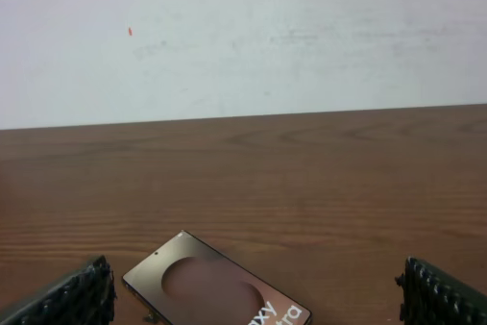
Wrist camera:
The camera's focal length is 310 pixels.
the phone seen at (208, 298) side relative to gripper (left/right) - Left.
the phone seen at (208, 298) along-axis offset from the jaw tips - 120 mm.
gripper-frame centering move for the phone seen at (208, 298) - 49 mm left; 150 mm down.
